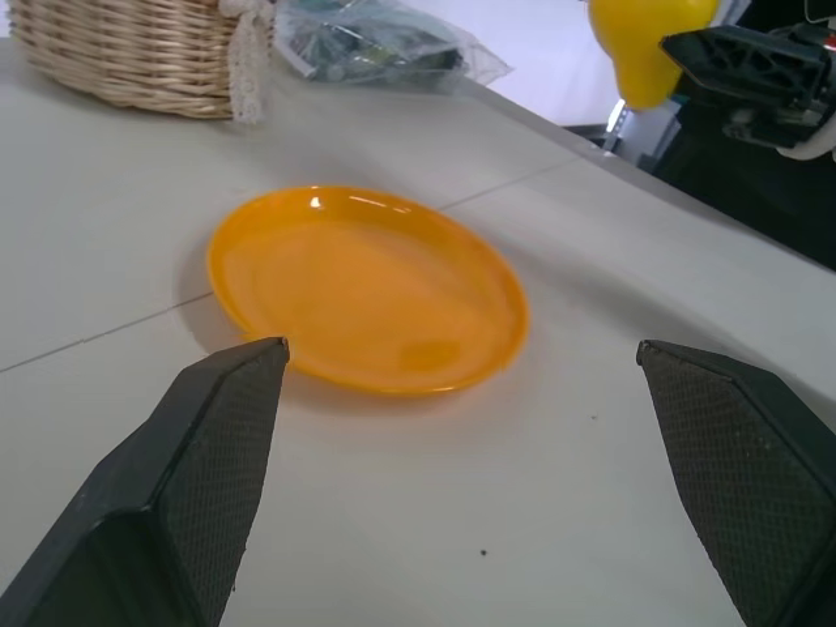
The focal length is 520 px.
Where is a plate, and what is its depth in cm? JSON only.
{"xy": [367, 286], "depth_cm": 33.9}
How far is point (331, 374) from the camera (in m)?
0.256
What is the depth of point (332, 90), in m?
0.620
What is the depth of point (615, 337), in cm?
38.5
